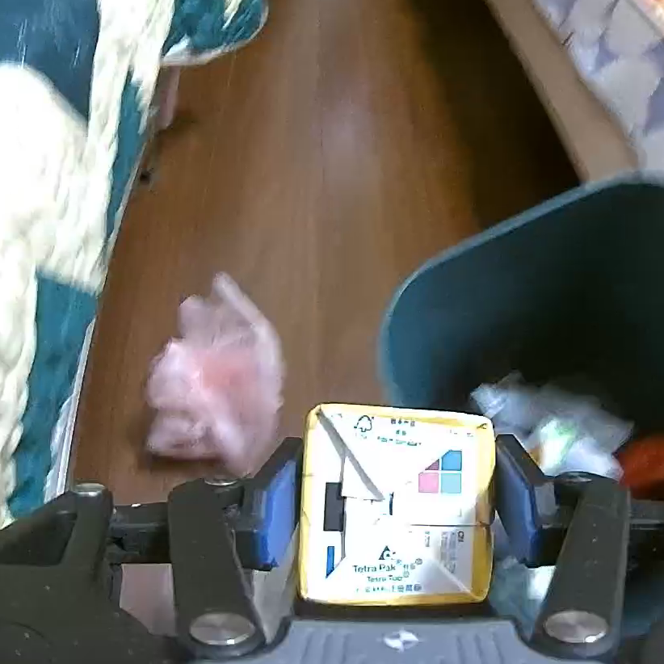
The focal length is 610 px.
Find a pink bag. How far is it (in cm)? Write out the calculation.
Location: (214, 381)
Endpoints: (198, 459), (241, 292)
Size in pixels = √((241 − 198)² + (459 − 292)²) = 172 px
Real size ≈ 13.7 cm
Depth = focal length × real size ÷ size in pixels = 610 × 13.7 ÷ 172 = 48.6 cm
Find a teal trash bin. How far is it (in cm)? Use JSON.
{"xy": [600, 283], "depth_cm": 39.6}
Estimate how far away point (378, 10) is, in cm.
112.2
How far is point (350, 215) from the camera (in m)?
0.722
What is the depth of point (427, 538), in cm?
11.8
